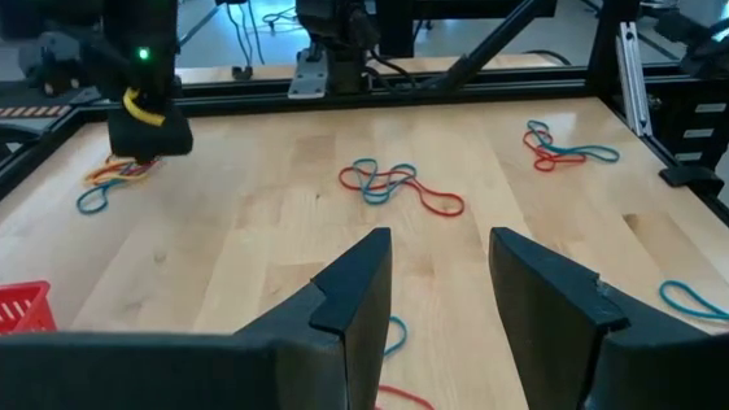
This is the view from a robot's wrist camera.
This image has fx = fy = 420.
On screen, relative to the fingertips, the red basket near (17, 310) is lower.
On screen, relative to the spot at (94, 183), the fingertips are lower.
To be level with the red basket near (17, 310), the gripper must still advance 5.4 inches.
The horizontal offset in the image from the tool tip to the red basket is 10.7 inches left.
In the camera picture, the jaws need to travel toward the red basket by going down.
